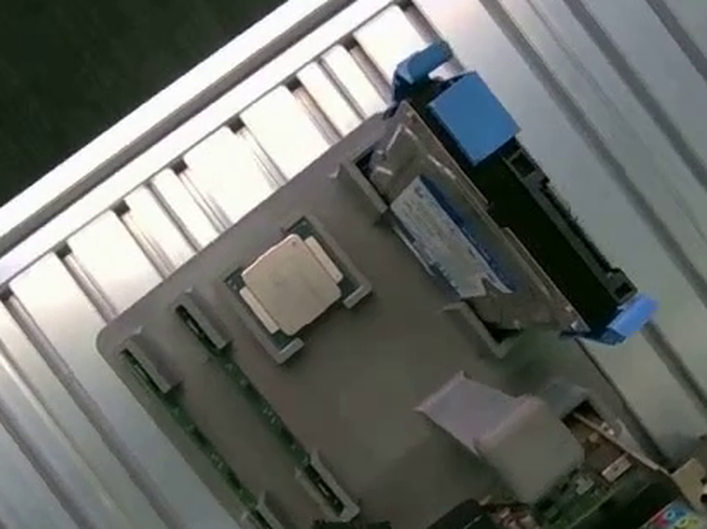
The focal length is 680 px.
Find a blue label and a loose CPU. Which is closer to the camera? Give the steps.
Blue label: pixel (469, 233), depth ≈ 26.1 cm
Loose CPU: pixel (290, 285), depth ≈ 35.8 cm
Compare the depths: 26.1 < 35.8
Closer: blue label
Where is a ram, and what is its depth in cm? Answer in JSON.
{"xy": [200, 440], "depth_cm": 35.7}
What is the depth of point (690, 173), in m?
0.39
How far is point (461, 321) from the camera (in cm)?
37.3
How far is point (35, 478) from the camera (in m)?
0.38
